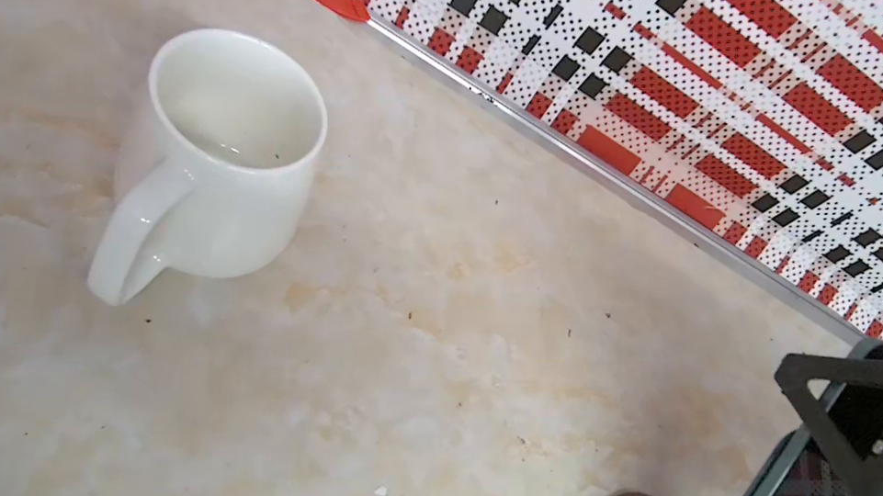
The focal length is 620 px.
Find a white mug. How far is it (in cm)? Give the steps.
Position in the image: (193, 225)
Endpoints: (183, 271), (255, 38)
Size in the image = sqrt((255 - 183)^2 + (271 - 38)^2) = 244 px
Physical size ≈ 11.3 cm
Distance from the camera = focal length * physical size / size in the image = 620 * 11.3 / 244 = 28.7 cm
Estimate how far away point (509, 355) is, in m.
0.411
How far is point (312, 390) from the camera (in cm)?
33.0
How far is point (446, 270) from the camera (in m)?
0.418
